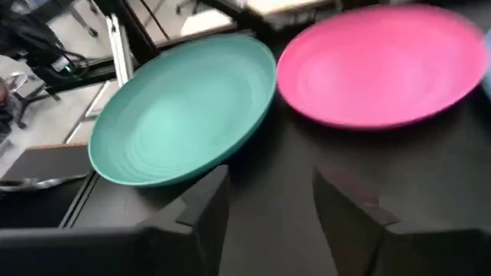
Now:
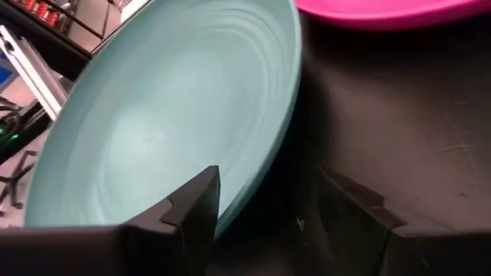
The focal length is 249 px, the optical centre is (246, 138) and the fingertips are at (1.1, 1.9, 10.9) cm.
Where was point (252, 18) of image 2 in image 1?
[260, 75]
